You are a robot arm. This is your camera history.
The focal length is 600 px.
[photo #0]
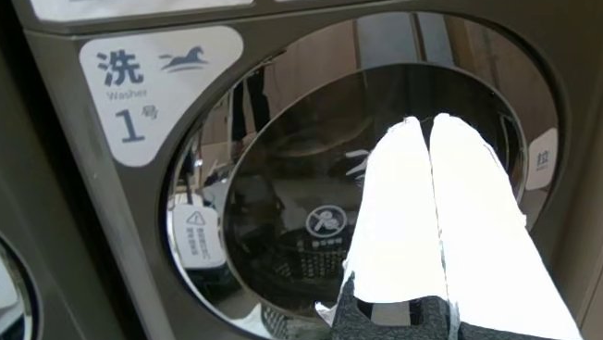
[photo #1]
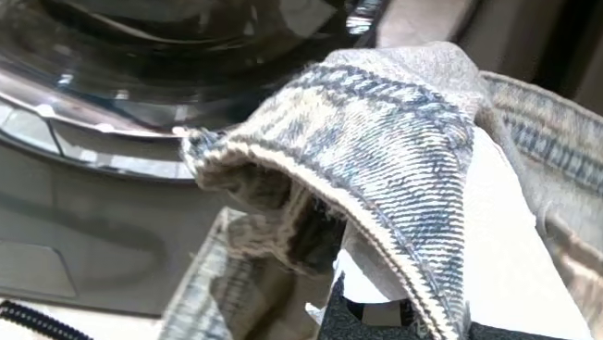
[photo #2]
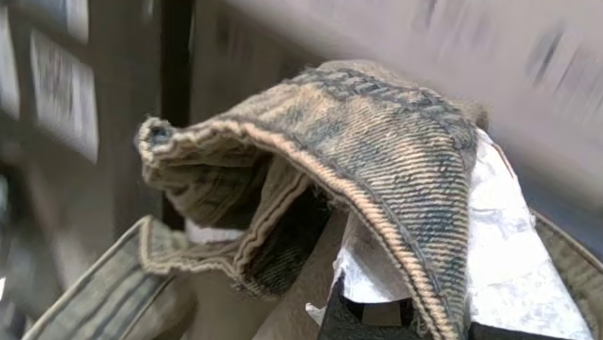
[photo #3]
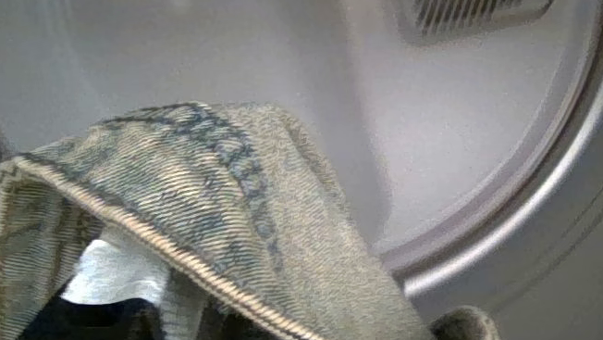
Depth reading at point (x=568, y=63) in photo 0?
702 mm.
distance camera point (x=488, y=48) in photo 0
663 mm.
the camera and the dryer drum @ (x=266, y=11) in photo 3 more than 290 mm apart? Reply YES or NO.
YES.
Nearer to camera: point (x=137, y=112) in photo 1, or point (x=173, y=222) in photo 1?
Point (x=137, y=112) in photo 1.
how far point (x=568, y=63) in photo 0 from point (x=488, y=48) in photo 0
121 mm.
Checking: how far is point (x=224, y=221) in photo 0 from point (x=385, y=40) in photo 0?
285 mm.
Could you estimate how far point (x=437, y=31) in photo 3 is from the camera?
579 mm.
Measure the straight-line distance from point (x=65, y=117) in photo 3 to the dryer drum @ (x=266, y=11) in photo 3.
196 mm.
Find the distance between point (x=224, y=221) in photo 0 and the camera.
730 mm.
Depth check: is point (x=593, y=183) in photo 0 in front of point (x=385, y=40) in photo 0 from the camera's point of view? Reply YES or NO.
NO.
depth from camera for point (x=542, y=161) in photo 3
609 mm.
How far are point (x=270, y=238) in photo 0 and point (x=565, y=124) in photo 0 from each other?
420 mm.
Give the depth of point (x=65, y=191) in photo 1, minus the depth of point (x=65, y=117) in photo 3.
93 mm.
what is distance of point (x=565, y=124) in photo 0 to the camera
772 mm.
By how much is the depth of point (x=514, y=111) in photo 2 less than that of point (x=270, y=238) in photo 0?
498 mm.
